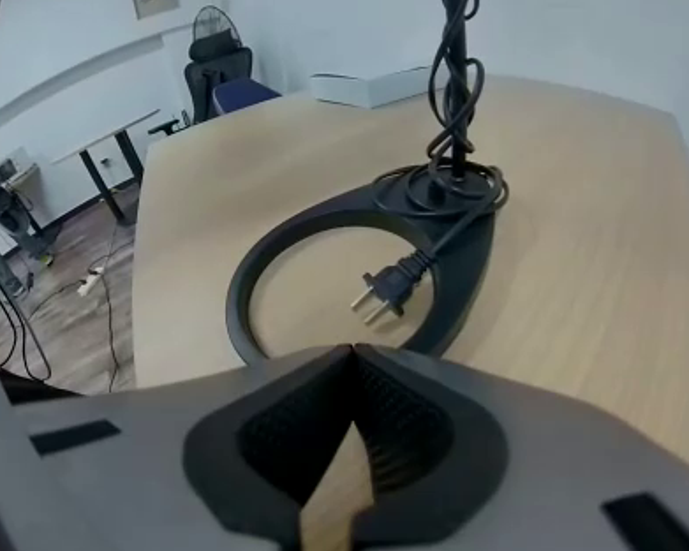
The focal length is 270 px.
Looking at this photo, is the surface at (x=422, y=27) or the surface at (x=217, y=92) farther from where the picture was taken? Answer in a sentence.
It's the surface at (x=217, y=92).

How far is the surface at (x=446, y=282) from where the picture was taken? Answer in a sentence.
I'd estimate 14.5 centimetres.

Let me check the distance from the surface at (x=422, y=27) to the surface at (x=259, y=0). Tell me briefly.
About 160.2 centimetres.

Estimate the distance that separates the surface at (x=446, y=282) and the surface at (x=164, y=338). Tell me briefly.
Around 18.3 centimetres, point to point.

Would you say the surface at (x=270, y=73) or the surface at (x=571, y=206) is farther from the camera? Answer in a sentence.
That's the surface at (x=270, y=73).

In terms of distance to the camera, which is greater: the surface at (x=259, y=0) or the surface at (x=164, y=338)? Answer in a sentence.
It would be the surface at (x=259, y=0).

